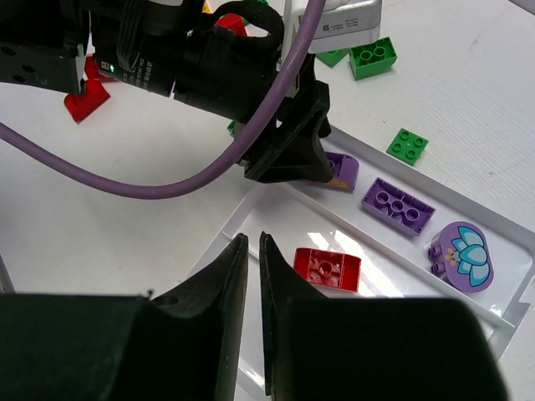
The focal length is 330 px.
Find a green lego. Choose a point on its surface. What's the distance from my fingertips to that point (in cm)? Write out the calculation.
Where the fingertips would meet: at (253, 241), depth ≈ 14.9 cm
Green lego: at (372, 58), depth ≈ 38.7 cm
Forward = object depth − fingertip depth = 38.7 − 14.9 = 23.8 cm
Right of the fingertips ≈ 13.1 cm
Down from the fingertips ≈ -19.1 cm
Total distance = √(forward² + right² + down²) = √(23.8² + 13.1² + (-19.1)²) = 33.2 cm
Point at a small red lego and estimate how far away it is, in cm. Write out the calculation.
Pixel: (80, 106)
Opposite edges: (70, 111), (102, 86)
Apparent span = √((102 − 70)² + (111 − 86)²) = 41 px
Physical span ≈ 5.7 cm
Distance from the camera = focal length × physical span / apparent span = 330 × 5.7 / 41 = 45.9 cm
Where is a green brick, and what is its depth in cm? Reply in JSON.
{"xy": [331, 58], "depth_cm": 40.0}
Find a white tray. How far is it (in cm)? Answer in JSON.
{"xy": [303, 215], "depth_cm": 36.1}
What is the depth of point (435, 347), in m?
0.032
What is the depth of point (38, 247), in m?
0.427
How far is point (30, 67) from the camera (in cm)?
19.2
